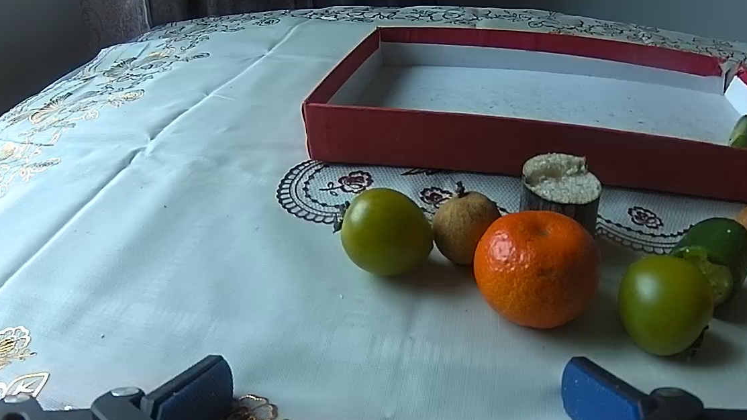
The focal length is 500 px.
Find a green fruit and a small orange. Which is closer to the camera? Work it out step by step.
Green fruit: at (387, 238), depth ≈ 18.3 cm
Small orange: at (537, 259), depth ≈ 16.1 cm
Comparison: 16.1 < 18.3
Closer to the camera: small orange
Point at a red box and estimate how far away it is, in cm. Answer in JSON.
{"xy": [492, 99], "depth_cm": 33.8}
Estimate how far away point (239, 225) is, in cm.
22.9
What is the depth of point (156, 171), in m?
0.28
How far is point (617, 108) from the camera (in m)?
0.33
